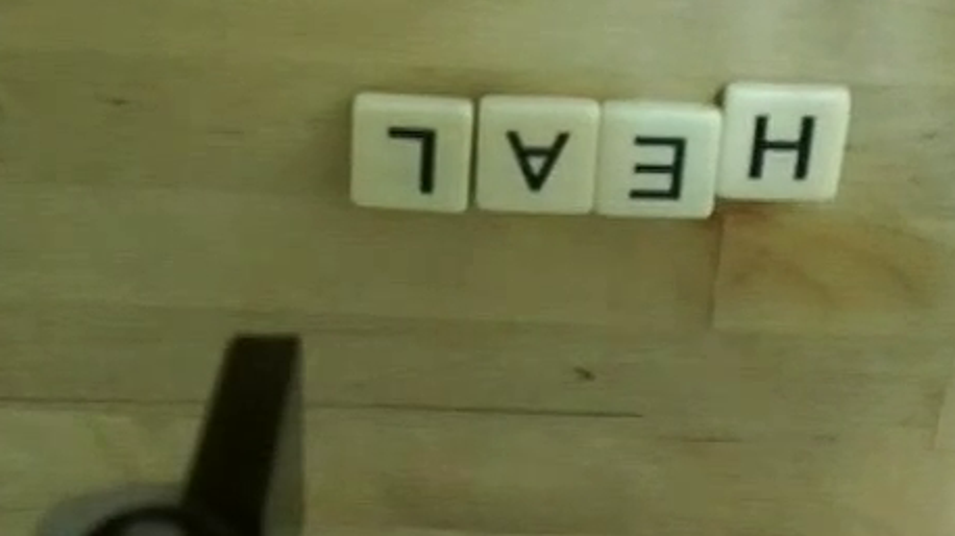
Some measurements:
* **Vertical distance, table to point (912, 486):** 0.0 centimeters.
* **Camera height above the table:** 21.5 centimeters.
